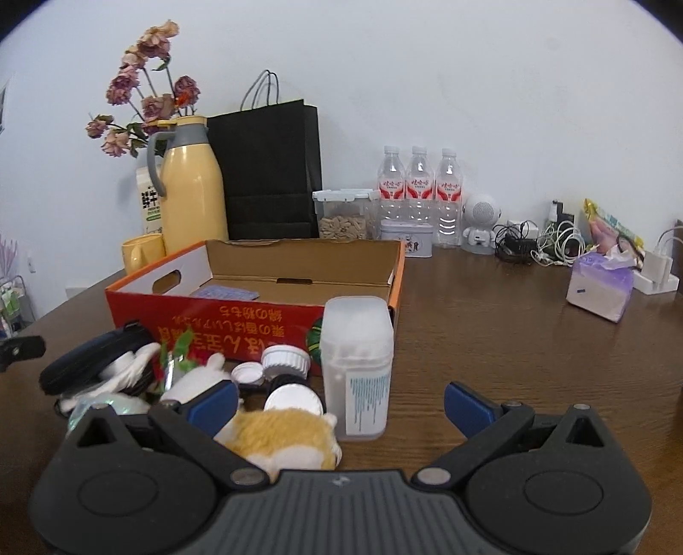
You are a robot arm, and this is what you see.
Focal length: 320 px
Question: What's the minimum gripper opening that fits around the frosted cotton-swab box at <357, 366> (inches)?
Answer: 1.6 in.

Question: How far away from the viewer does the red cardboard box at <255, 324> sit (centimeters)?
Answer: 26.0 cm.

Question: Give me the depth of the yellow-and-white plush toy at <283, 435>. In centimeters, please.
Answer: 14.9 cm.

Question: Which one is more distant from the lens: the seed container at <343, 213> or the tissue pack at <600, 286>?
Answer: The seed container.

